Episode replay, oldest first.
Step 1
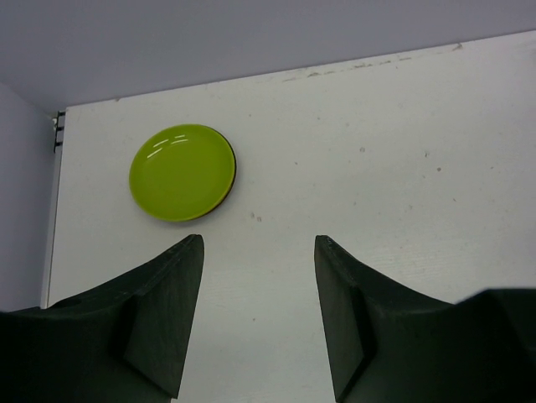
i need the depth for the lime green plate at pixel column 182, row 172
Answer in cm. approximately 47.3 cm
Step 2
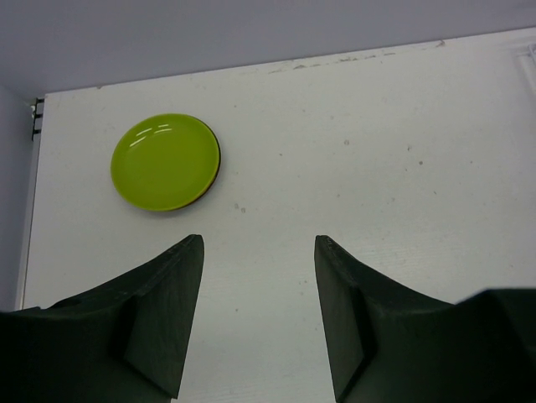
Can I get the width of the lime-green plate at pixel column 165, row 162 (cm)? approximately 15.2 cm
